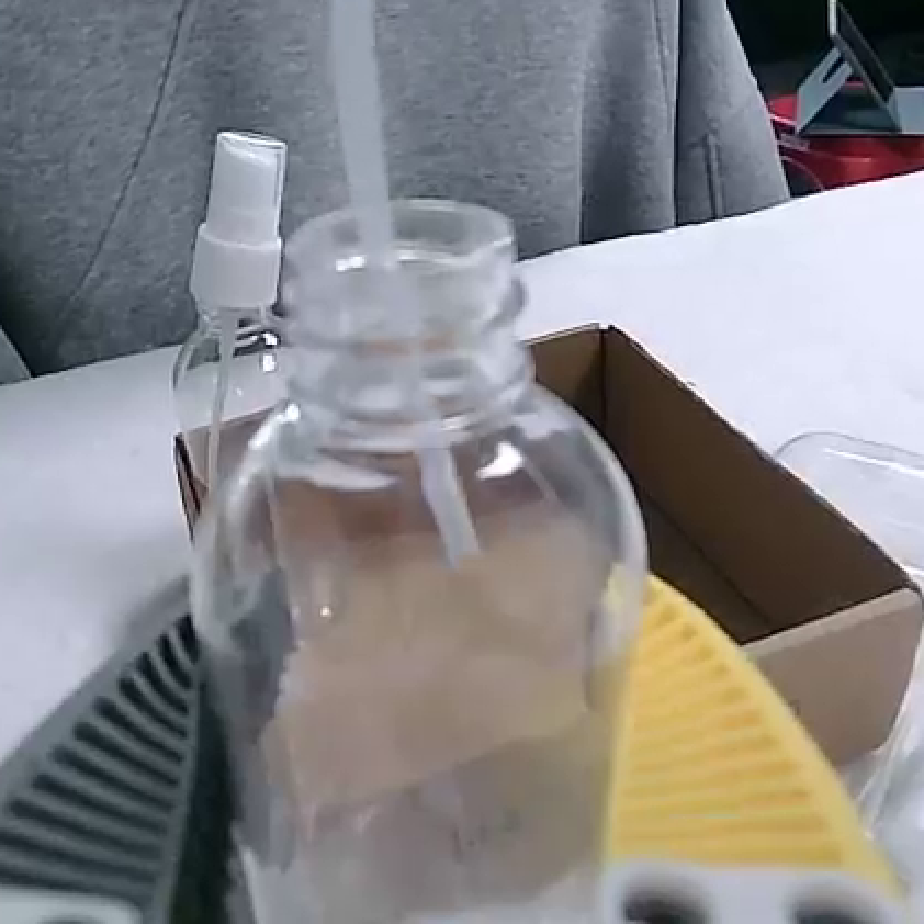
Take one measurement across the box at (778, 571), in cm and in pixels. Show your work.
True size ~ 15.1 cm
Opposite edges: (557, 336), (901, 702)
Apparent size = sqrt((901 - 557)**2 + (702 - 336)**2) = 502 px
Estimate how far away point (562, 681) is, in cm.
9.3
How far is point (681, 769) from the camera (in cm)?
8.9
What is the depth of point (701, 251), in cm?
50.5
